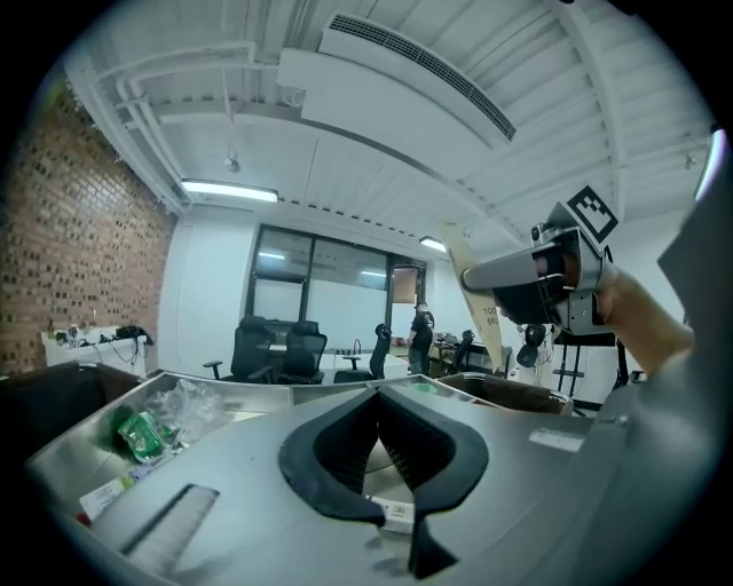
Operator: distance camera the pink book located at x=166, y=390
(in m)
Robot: I can't find the pink book in this picture.
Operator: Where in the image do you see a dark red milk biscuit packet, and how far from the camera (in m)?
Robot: I can't see the dark red milk biscuit packet here.
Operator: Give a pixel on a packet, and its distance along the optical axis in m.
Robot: x=478, y=301, 0.16 m
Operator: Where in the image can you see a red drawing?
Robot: There isn't a red drawing in this view.
